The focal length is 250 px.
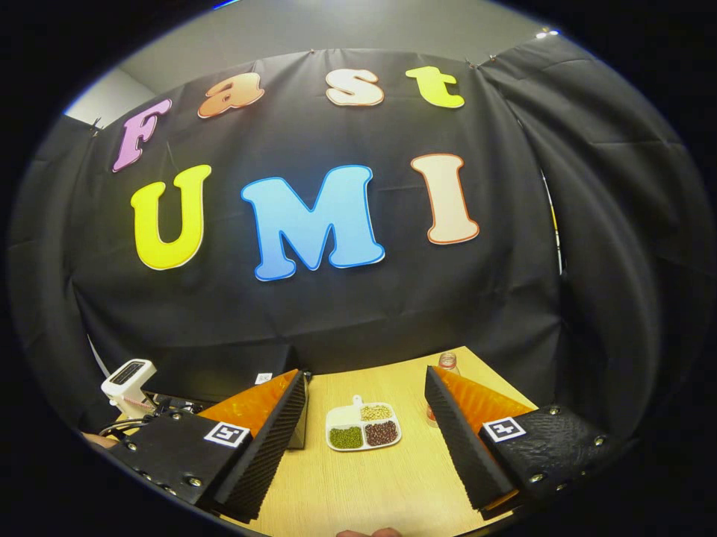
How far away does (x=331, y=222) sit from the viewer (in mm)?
580

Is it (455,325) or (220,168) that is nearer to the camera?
(220,168)

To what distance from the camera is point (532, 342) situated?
0.646 meters

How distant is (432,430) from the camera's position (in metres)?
0.372

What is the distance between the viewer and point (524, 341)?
0.650m

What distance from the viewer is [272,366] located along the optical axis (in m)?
0.440

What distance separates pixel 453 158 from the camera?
0.599m

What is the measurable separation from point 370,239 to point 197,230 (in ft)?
1.547

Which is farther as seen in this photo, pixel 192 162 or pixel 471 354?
pixel 471 354

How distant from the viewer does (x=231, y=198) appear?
0.542 m

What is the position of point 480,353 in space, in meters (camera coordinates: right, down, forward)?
(0.405, 0.319, 0.674)

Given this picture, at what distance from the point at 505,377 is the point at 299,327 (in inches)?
29.10

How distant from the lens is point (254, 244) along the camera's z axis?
1.866 ft

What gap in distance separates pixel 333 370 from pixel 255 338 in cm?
25.3

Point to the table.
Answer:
(365,493)

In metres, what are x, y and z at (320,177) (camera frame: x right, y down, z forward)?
(-0.098, -0.262, 0.566)

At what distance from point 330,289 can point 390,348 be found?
0.269 metres
